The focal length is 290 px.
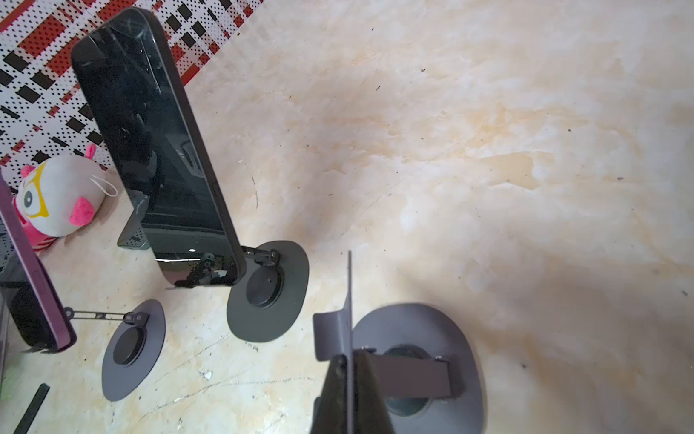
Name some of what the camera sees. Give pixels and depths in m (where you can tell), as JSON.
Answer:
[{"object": "empty stand", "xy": [334, 332]}, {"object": "standing phone", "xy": [157, 142], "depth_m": 0.164}, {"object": "grey stand", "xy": [462, 341], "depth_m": 0.169}]

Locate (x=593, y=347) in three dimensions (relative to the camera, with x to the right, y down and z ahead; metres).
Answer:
(0.124, 0.061, 0.142)

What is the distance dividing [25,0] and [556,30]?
2.364ft

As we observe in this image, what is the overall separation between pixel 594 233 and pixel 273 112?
1.143 ft

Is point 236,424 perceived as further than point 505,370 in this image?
Yes

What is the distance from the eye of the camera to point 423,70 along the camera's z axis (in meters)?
0.287

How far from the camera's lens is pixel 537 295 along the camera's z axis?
0.534ft

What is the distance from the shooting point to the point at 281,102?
37.8cm

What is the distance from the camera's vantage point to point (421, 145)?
246mm

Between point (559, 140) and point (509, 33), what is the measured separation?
0.414ft

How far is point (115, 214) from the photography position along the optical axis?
1.450ft

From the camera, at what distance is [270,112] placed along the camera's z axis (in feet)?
1.246

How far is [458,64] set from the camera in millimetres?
270

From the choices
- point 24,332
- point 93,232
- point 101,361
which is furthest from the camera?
point 93,232

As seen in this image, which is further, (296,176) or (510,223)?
(296,176)

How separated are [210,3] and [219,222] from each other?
62.9 cm

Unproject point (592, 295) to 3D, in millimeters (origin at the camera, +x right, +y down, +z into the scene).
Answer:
(131, 39, 152)

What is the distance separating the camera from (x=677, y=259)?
0.143 metres
